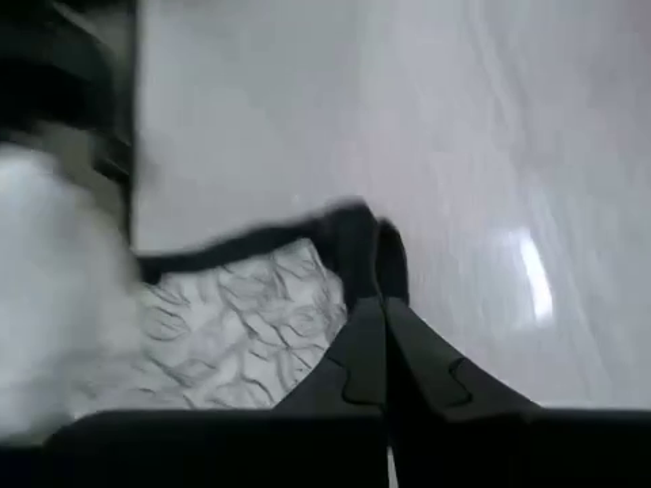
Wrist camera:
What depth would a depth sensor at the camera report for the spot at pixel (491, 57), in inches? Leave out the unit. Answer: 18.8
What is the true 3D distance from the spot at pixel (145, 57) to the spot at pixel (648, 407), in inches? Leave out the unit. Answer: 28.4
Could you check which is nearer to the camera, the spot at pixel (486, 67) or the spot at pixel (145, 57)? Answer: spot at pixel (486, 67)
